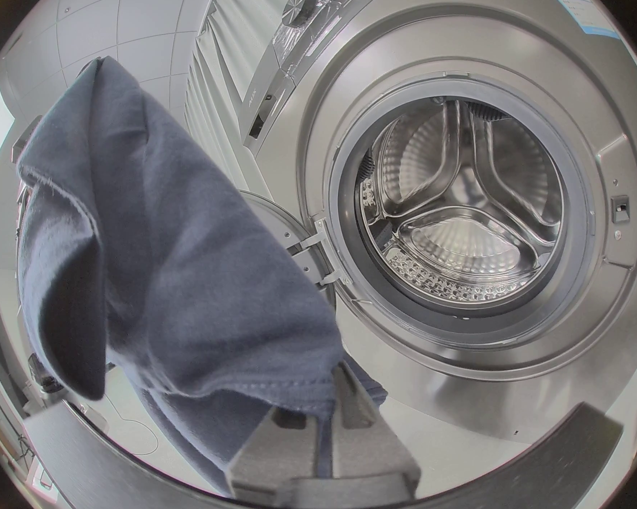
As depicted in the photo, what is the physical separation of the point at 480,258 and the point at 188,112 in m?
3.216

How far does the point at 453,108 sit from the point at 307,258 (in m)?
0.457

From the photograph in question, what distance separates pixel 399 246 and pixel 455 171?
26.9cm

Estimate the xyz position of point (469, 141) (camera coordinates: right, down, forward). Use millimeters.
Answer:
(324, -247, 298)

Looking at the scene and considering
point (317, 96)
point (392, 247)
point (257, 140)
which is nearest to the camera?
point (317, 96)

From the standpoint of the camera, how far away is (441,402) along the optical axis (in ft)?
0.904

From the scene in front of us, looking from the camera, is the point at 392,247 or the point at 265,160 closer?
the point at 265,160

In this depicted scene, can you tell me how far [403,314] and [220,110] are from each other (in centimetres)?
177.7

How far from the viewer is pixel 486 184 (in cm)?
30.9

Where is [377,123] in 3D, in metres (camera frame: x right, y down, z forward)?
(0.065, -0.145, 0.176)

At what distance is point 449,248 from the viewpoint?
0.434 metres

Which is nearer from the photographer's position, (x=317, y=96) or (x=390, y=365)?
(x=317, y=96)

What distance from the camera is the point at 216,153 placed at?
1.489 meters

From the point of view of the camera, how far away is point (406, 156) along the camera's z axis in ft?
1.417

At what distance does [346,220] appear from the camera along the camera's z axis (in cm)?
30.6

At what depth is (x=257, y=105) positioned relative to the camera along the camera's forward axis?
277 mm

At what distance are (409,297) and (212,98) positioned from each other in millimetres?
1892

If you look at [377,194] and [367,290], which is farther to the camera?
[377,194]

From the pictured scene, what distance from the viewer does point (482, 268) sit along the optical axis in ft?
1.188

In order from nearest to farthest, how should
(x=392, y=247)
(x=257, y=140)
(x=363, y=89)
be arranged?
1. (x=363, y=89)
2. (x=257, y=140)
3. (x=392, y=247)

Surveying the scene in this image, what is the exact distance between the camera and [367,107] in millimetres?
169

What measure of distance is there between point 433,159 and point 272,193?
390mm

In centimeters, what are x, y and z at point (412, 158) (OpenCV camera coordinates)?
(24.2, -24.9, 42.2)
